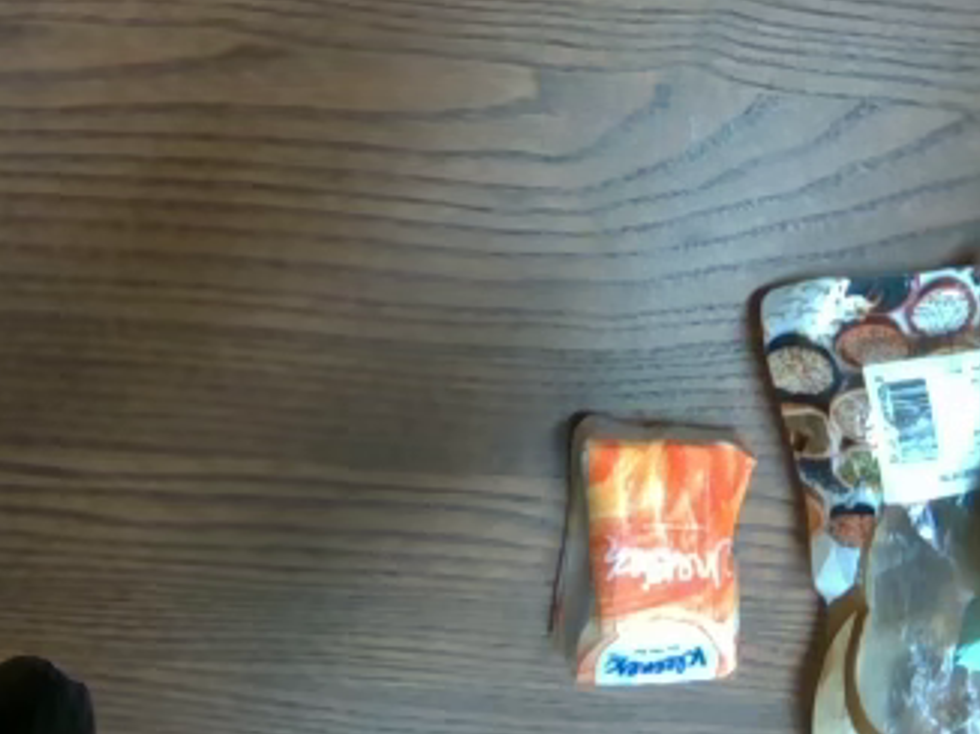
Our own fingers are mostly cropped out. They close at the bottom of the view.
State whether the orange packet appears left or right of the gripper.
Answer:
Right
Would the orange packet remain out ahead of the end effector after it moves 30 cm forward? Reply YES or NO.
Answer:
NO
